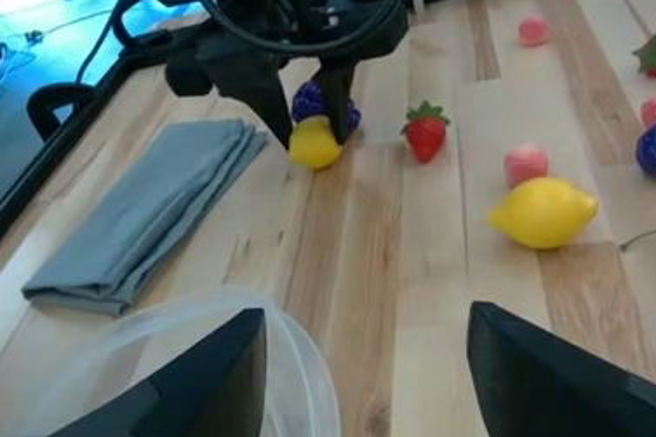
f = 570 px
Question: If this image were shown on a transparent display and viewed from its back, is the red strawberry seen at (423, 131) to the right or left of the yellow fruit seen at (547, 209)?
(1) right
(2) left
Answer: 1

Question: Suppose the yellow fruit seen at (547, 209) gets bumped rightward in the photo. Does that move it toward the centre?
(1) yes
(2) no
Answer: 2

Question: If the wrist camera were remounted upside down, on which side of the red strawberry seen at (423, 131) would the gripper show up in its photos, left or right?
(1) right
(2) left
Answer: 1

